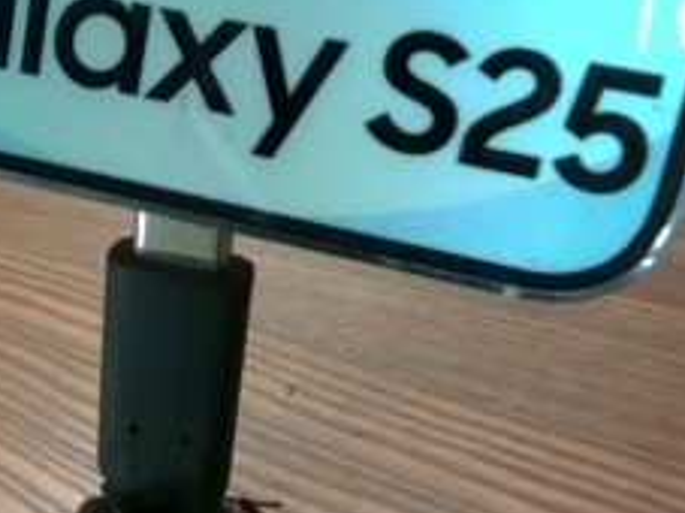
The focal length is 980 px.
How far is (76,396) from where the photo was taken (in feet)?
1.342

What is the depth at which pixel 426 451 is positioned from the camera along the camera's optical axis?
1.119 feet

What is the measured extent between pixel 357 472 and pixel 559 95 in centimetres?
29.5

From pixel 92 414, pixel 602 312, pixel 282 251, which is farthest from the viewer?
pixel 92 414

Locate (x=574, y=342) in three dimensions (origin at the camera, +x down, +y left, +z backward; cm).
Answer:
(2.6, -6.9, -32.1)

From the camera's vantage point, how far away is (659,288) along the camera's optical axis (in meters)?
0.310

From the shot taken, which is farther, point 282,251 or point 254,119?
point 282,251

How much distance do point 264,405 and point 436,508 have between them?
0.234 ft

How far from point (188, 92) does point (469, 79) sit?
2.0 centimetres

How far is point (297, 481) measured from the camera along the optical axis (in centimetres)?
36.3

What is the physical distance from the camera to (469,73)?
0.069m

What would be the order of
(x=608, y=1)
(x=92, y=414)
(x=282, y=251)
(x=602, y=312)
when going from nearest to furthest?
(x=608, y=1) → (x=602, y=312) → (x=282, y=251) → (x=92, y=414)

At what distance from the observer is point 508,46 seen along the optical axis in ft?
0.225

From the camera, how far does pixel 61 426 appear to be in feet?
1.353

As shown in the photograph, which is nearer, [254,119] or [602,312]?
[254,119]

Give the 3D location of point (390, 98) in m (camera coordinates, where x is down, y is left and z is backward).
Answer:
(-0.011, -0.003, -0.070)

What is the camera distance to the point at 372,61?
6.9 centimetres

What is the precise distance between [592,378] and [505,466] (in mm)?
40

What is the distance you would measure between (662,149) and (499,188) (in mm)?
11

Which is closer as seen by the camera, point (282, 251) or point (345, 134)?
point (345, 134)

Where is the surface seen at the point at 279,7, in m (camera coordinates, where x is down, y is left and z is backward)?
(-0.018, 0.005, -0.068)

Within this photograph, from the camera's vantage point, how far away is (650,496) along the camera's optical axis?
1.021ft
